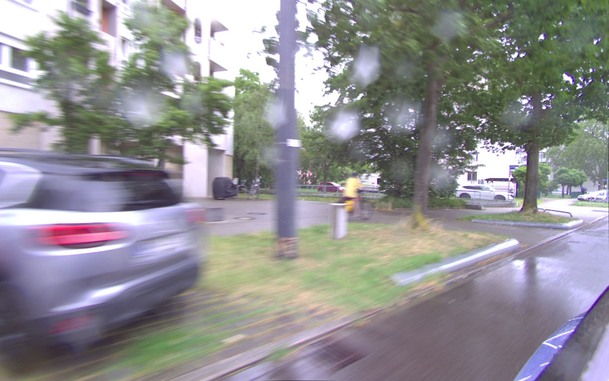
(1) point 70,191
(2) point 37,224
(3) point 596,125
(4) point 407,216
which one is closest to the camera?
(2) point 37,224

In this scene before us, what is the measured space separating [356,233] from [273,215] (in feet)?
15.2

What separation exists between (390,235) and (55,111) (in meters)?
11.6

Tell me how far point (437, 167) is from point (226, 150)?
15.3 metres

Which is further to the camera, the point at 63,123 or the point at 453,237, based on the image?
the point at 63,123

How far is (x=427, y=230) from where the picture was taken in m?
7.64

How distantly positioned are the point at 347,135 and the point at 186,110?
9.59 metres

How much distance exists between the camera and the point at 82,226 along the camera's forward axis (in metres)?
2.35

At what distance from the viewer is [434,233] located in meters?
7.39

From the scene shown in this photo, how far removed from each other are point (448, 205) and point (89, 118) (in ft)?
61.9

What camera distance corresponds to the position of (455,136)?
1669 cm

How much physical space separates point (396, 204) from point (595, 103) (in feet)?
31.1

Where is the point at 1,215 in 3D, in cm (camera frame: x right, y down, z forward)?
(-230, 21, 242)

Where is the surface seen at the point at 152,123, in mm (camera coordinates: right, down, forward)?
(-4189, -1735, 8912)

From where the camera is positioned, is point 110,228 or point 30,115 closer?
point 110,228

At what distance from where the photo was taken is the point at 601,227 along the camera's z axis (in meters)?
13.3

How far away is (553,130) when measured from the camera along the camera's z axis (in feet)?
44.0

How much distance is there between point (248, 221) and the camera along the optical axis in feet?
32.7

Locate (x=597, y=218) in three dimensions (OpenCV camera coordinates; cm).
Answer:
(1604, 165, 1700)

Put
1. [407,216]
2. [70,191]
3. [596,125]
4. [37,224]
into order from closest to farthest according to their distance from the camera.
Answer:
[37,224] < [70,191] < [407,216] < [596,125]

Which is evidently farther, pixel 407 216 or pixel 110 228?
pixel 407 216

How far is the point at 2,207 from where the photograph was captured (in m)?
2.47

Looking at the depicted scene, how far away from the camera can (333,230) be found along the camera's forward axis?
23.8ft
